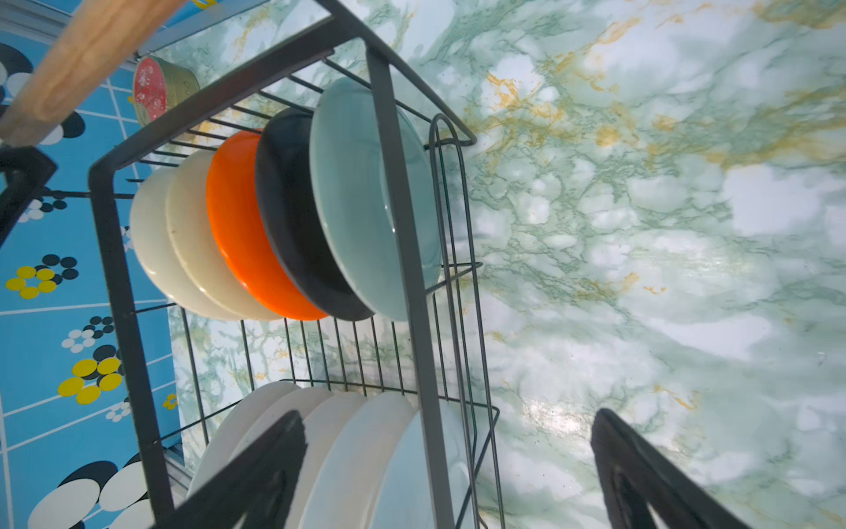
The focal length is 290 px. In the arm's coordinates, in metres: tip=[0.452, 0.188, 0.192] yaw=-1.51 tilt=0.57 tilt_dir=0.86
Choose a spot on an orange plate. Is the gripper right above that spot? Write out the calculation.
Orange plate: at (230, 184)
Going straight down, the gripper lands at: (530, 303)
Error right in the picture ≈ -0.166 m
Error up in the picture ≈ 0.086 m
Picture right, in the arm's axes = (cos(yaw), sin(yaw)) = (cos(-1.51), sin(-1.51)) = (0.061, -0.998)
Picture up, in the arm's axes = (-sin(yaw), cos(yaw)) = (0.998, 0.061)
Move = error right · picture right + error up · picture up = -0.166 · (0.061, -0.998) + 0.086 · (0.998, 0.061) = (0.076, 0.171) m
New position = tip + move = (0.452, 0.188) + (0.076, 0.171) = (0.528, 0.359) m
Length of the move = √(0.076² + 0.171²) = 0.187 m
Lined up (within 0.02 m)? 0.187 ≥ 0.02, so no
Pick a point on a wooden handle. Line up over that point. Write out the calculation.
Wooden handle: at (110, 26)
Going straight down, the gripper lands at: (530, 303)
Error right in the picture ≈ -0.142 m
Error up in the picture ≈ 0.136 m
Picture right, in the arm's axes = (cos(yaw), sin(yaw)) = (cos(-1.51), sin(-1.51)) = (0.061, -0.998)
Picture up, in the arm's axes = (-sin(yaw), cos(yaw)) = (0.998, 0.061)
Move = error right · picture right + error up · picture up = -0.142 · (0.061, -0.998) + 0.136 · (0.998, 0.061) = (0.127, 0.150) m
New position = tip + move = (0.452, 0.188) + (0.127, 0.150) = (0.579, 0.338) m
Length of the move = √(0.127² + 0.150²) = 0.197 m
Lined up before the move (within 0.02 m)? 0.197 ≥ 0.02, so no
